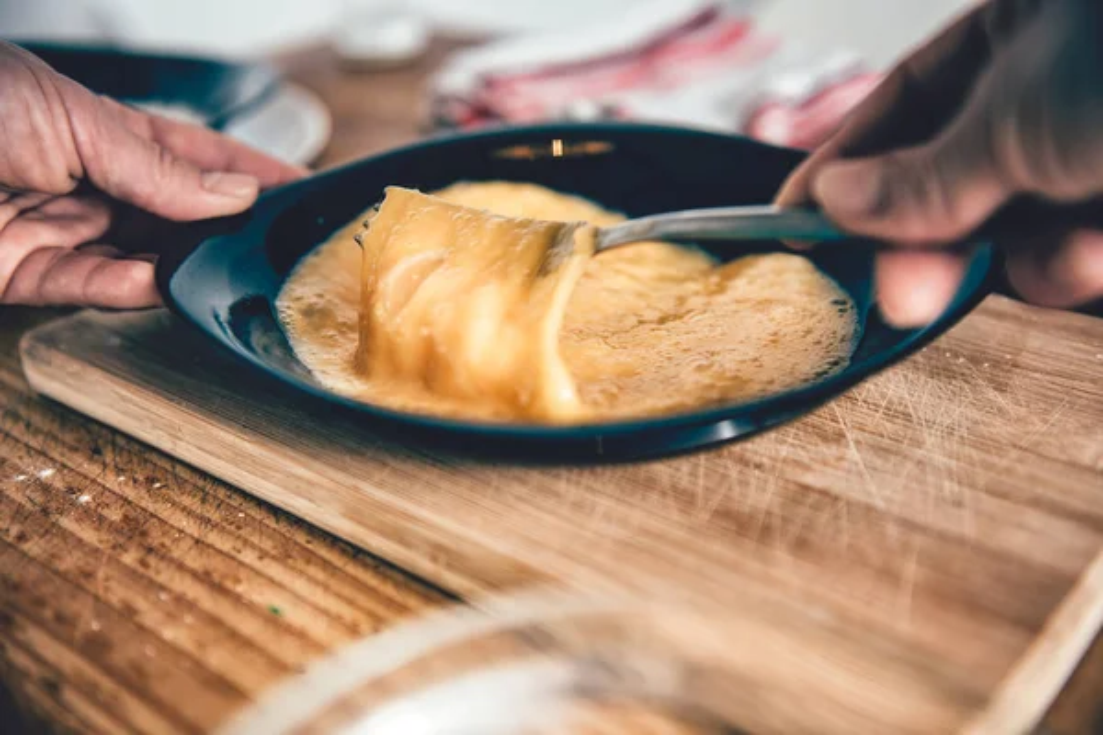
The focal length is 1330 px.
From the lens, the metal fork is about 34.2 centimetres away.
